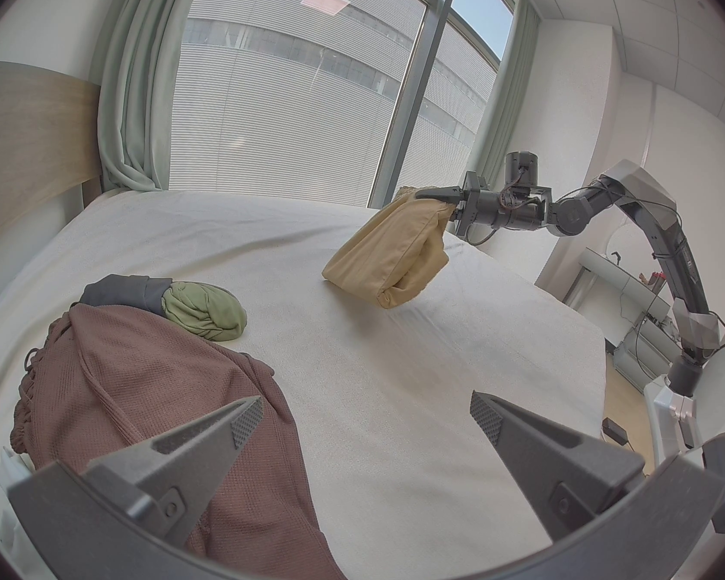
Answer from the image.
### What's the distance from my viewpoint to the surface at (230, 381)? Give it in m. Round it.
approximately 0.20 m

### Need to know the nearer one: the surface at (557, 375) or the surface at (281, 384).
the surface at (281, 384)

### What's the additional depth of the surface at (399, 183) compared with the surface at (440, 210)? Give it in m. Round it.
approximately 1.17 m

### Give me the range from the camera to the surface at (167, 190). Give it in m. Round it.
approximately 0.76 m

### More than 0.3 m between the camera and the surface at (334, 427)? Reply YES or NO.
NO

